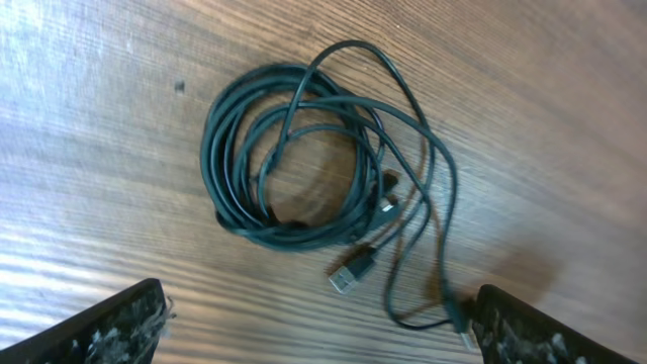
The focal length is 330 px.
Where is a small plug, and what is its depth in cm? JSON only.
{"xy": [358, 264], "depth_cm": 20.7}
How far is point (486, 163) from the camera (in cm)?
23.6
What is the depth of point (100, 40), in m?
0.15
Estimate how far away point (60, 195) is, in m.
0.15
